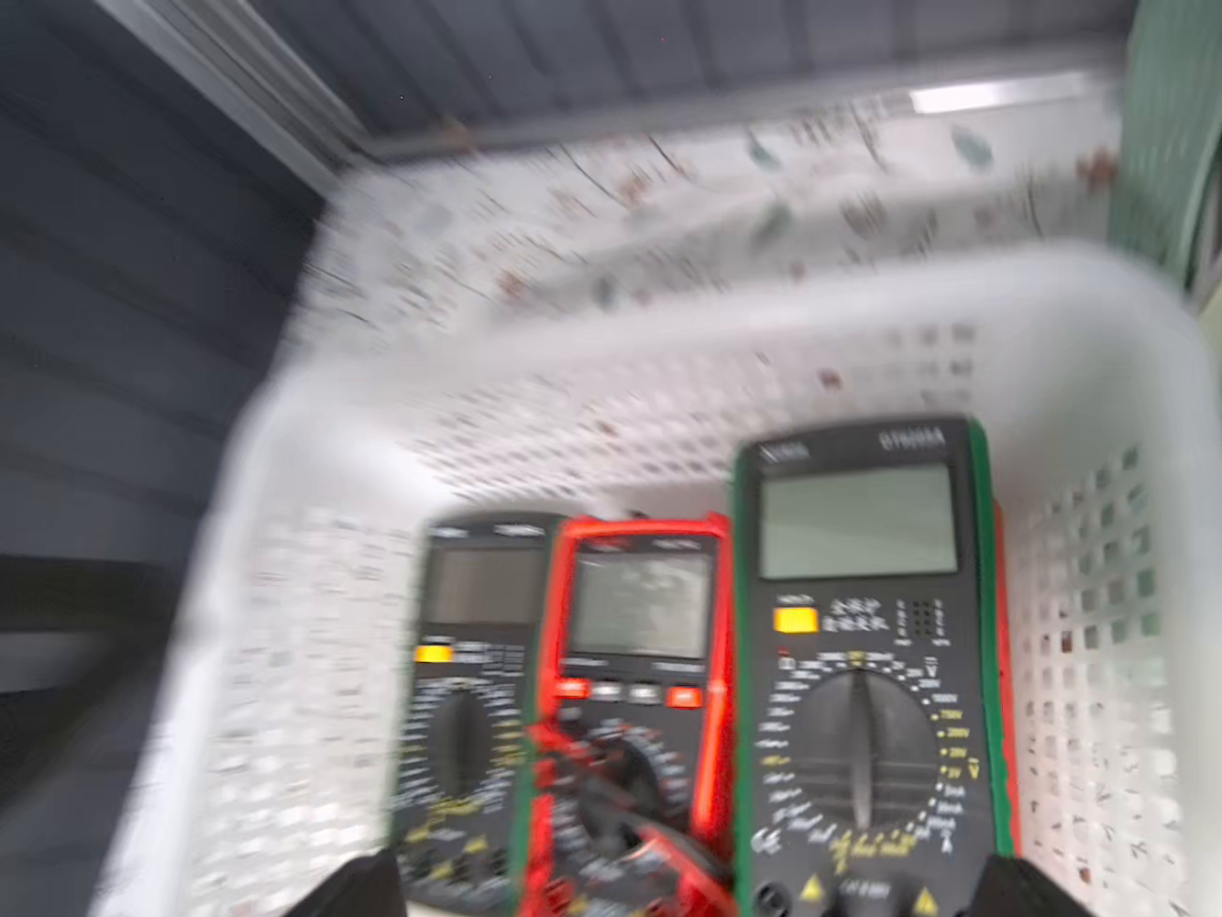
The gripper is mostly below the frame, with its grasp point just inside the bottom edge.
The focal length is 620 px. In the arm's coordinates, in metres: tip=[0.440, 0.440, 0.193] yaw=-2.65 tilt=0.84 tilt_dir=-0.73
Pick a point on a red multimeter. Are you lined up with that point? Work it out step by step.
Red multimeter: at (625, 911)
Going straight down, the gripper lands at: (824, 821)
Gap right in the image ≈ -0.079 m
Gap up in the image ≈ -0.034 m
Image right, in the arm's axes = (cos(yaw), sin(yaw)) = (cos(-2.65), sin(-2.65)) = (-0.882, -0.472)
Image up, in the arm's axes = (-sin(yaw), cos(yaw)) = (0.472, -0.882)
Move = gap right · image right + gap up · image up = -0.079 · (-0.882, -0.472) + (-0.034) · (0.472, -0.882) = (0.054, 0.067) m
Target = tip + move = (0.440, 0.440) + (0.054, 0.067) = (0.494, 0.507) m
Length of the move = √(0.054² + 0.067²) = 0.086 m
Lined up (within 0.02 m)? 0.086 ≥ 0.02, so no
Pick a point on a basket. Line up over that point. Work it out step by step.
Basket: at (601, 414)
Going straight down, the gripper lands at: (824, 821)
Gap right in the image ≈ -0.083 m
Gap up in the image ≈ 0.144 m
Image right, in the arm's axes = (cos(yaw), sin(yaw)) = (cos(-2.65), sin(-2.65)) = (-0.882, -0.472)
Image up, in the arm's axes = (-sin(yaw), cos(yaw)) = (0.472, -0.882)
Move = gap right · image right + gap up · image up = -0.083 · (-0.882, -0.472) + 0.144 · (0.472, -0.882) = (0.141, -0.088) m
Target = tip + move = (0.440, 0.440) + (0.141, -0.088) = (0.581, 0.352) m
Length of the move = √(0.141² + (-0.088)²) = 0.166 m
Already lined up (within 0.02 m)? 0.166 ≥ 0.02, so no
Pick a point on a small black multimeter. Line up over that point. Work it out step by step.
Small black multimeter: at (460, 808)
Going straight down, the gripper lands at: (824, 821)
Gap right in the image ≈ -0.168 m
Gap up in the image ≈ -0.004 m
Image right, in the arm's axes = (cos(yaw), sin(yaw)) = (cos(-2.65), sin(-2.65)) = (-0.882, -0.472)
Image up, in the arm's axes = (-sin(yaw), cos(yaw)) = (0.472, -0.882)
Move = gap right · image right + gap up · image up = -0.168 · (-0.882, -0.472) + (-0.004) · (0.472, -0.882) = (0.146, 0.083) m
Target = tip + move = (0.440, 0.440) + (0.146, 0.083) = (0.586, 0.523) m
Length of the move = √(0.146² + 0.083²) = 0.168 m
Already lined up (within 0.02 m)? 0.168 ≥ 0.02, so no
